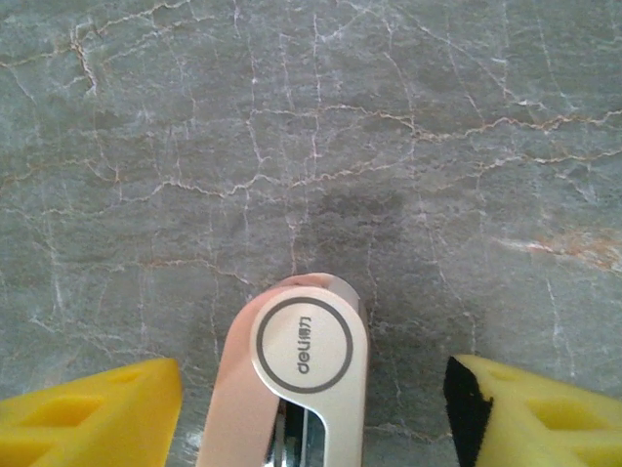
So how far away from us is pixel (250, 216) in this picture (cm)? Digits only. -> 11.1
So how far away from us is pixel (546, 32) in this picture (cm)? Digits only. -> 10.3
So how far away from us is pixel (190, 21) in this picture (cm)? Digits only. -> 11.2
